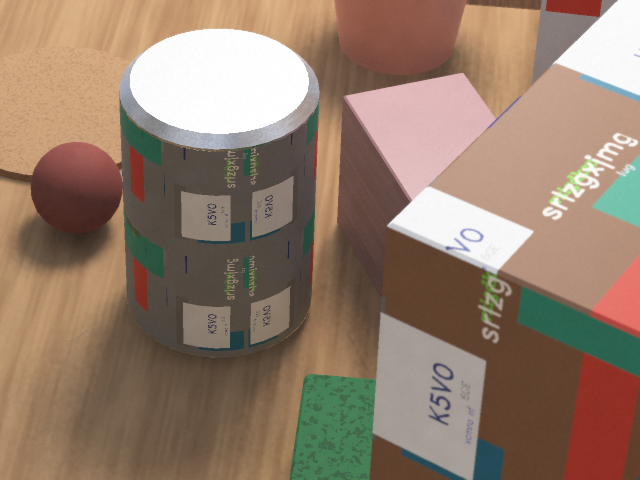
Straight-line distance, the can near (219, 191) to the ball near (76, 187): 10.8 centimetres.
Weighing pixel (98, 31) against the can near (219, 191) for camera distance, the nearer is the can near (219, 191).
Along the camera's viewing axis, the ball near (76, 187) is 83.1 centimetres out.
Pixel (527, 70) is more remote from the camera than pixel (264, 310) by 17.1 centimetres.
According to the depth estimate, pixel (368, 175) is 81.4 centimetres from the camera.
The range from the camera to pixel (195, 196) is 74.5 centimetres.
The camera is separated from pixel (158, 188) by 75.0 centimetres.
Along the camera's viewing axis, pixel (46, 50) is 95.0 centimetres out.
